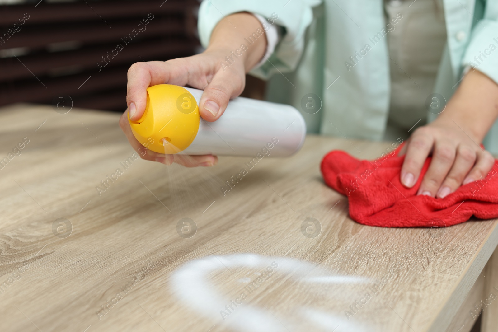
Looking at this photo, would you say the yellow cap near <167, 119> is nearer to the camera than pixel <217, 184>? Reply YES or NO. YES
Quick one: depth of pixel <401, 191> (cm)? Its depth is about 60.3 centimetres.
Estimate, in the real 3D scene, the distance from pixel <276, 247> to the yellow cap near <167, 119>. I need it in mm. They're about 147 millimetres apart.
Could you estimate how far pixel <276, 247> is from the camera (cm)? Depth: 54.0 centimetres.
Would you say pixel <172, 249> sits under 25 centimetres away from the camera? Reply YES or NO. NO
